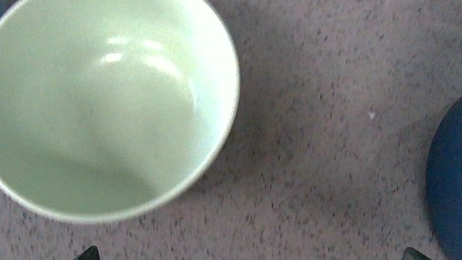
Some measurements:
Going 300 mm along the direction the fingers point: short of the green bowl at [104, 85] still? No
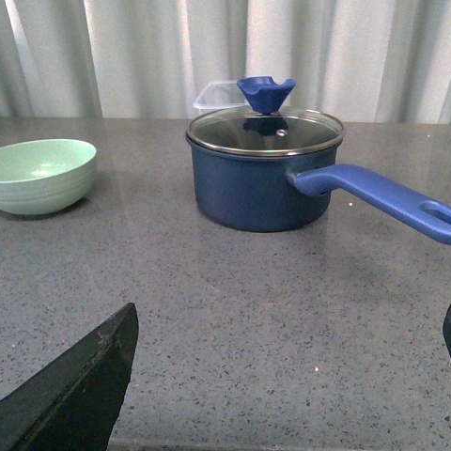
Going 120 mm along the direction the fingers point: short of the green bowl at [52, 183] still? Yes
